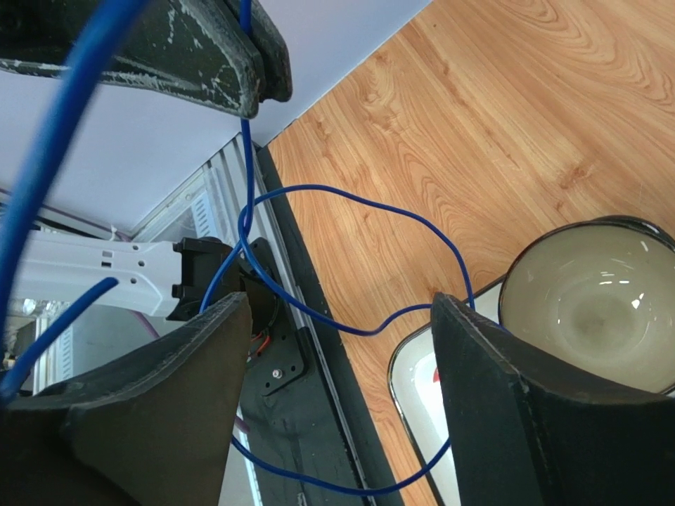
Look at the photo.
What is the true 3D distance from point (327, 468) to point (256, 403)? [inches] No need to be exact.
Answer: 5 inches
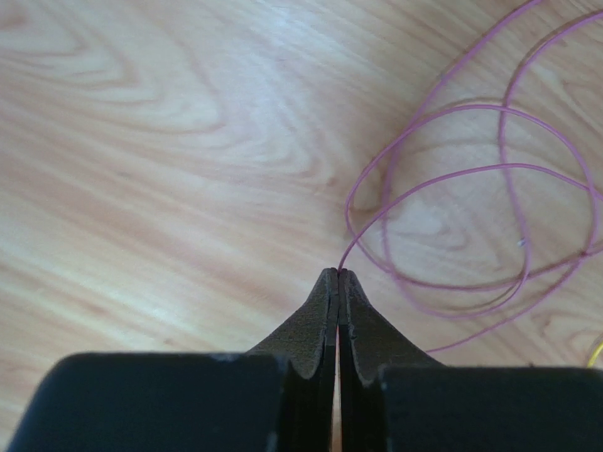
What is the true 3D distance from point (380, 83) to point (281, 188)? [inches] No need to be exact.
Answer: 2 inches
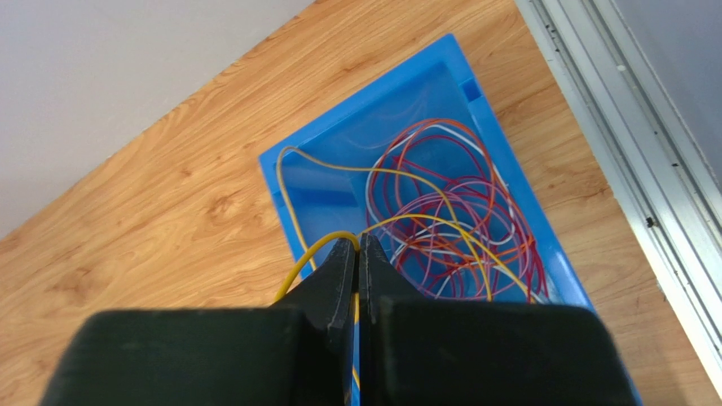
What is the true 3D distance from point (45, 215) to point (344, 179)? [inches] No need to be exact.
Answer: 22 inches
